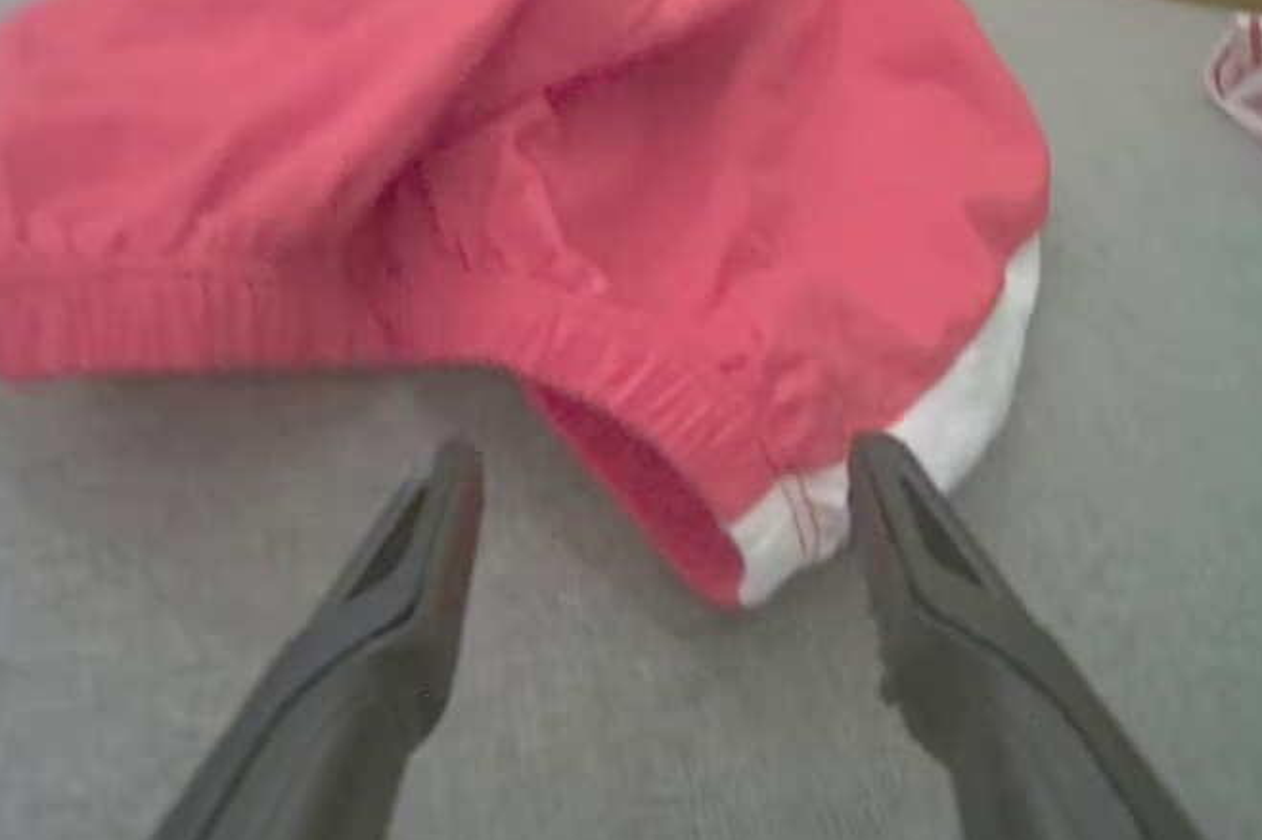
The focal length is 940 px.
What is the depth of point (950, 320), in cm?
20.4
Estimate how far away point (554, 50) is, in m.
0.189
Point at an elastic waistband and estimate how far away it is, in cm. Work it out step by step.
Location: (274, 318)
Endpoints: (27, 283), (761, 423)
Apparent span = √((761 − 27)² + (423 − 283)²) = 747 px
Actual span ≈ 11.4 cm
Distance = focal length × actual span / apparent span = 940 × 11.4 / 747 = 14.3 cm
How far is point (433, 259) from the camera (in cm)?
17.7
